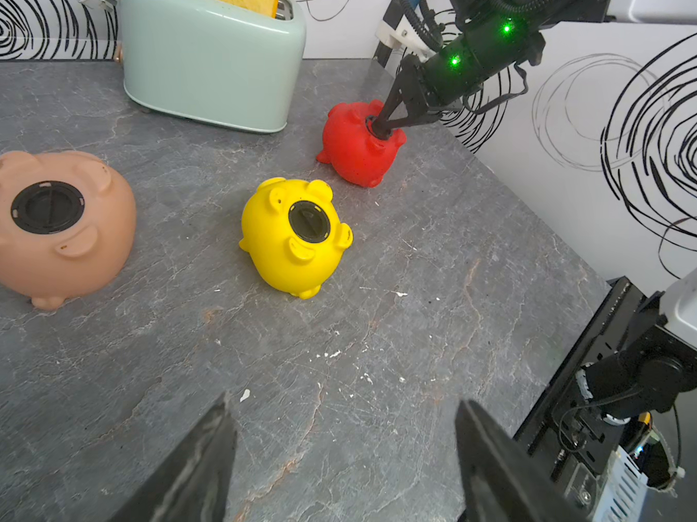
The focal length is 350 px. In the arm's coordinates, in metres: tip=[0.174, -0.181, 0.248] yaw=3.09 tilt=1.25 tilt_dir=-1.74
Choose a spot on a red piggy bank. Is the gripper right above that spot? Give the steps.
Red piggy bank: pixel (358, 155)
Where the gripper would land: (230, 513)
Offset right in the picture: about 0.088 m
Offset up in the picture: about 0.370 m
Picture right, in the arm's axes = (cos(yaw), sin(yaw)) = (cos(3.09), sin(3.09)) = (-0.999, 0.052)
Picture up, in the arm's axes = (-sin(yaw), cos(yaw)) = (-0.052, -0.999)
Move = offset right * picture right + offset up * picture up = 0.088 * (-0.999, 0.052) + 0.370 * (-0.052, -0.999) = (-0.107, -0.365) m
Target = tip + move = (0.174, -0.181) + (-0.107, -0.365) = (0.067, -0.546) m
Length of the move = sqrt((-0.107)^2 + (-0.365)^2) = 0.380 m
Lined up (within 0.02 m)? 0.380 >= 0.02, so no
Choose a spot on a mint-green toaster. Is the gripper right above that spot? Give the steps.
Mint-green toaster: pixel (210, 57)
Where the gripper would land: (230, 513)
Offset right in the picture: about -0.128 m
Offset up in the picture: about 0.409 m
Picture right, in the arm's axes = (cos(yaw), sin(yaw)) = (cos(3.09), sin(3.09)) = (-0.999, 0.052)
Picture up, in the arm's axes = (-sin(yaw), cos(yaw)) = (-0.052, -0.999)
Move = offset right * picture right + offset up * picture up = -0.128 * (-0.999, 0.052) + 0.409 * (-0.052, -0.999) = (0.107, -0.415) m
Target = tip + move = (0.174, -0.181) + (0.107, -0.415) = (0.281, -0.596) m
Length of the move = sqrt(0.107^2 + (-0.415)^2) = 0.429 m
Lined up (within 0.02 m)? 0.429 >= 0.02, so no
